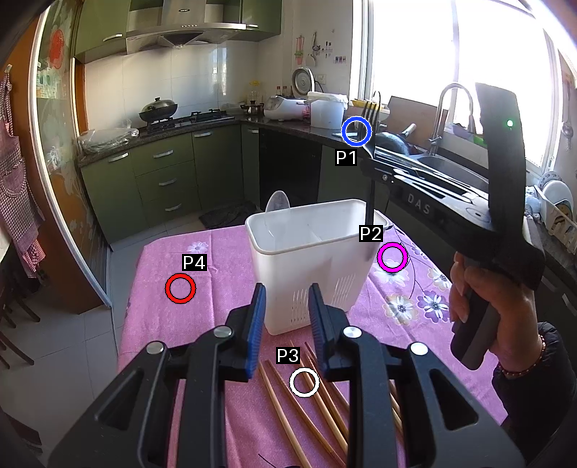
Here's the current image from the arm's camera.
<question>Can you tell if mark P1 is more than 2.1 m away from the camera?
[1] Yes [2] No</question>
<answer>2</answer>
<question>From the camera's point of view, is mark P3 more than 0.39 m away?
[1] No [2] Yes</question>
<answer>1</answer>
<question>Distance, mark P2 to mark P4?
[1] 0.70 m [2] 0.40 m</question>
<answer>2</answer>
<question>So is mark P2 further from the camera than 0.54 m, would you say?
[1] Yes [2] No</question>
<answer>2</answer>
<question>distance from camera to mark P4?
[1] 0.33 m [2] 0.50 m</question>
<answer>1</answer>
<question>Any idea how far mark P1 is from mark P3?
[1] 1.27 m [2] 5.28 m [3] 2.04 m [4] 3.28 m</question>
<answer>1</answer>
